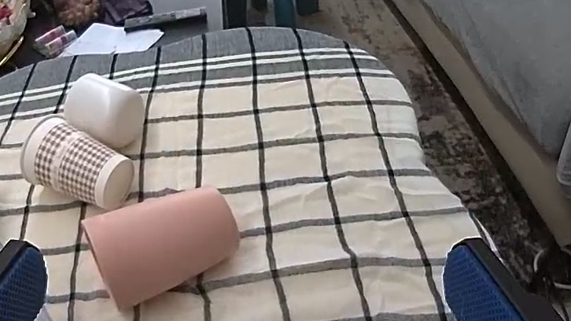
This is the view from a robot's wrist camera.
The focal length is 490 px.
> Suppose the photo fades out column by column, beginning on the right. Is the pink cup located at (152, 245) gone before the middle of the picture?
no
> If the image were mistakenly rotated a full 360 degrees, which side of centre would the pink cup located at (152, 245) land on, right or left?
left
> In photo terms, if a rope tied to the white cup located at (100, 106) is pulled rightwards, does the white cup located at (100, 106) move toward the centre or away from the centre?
toward the centre
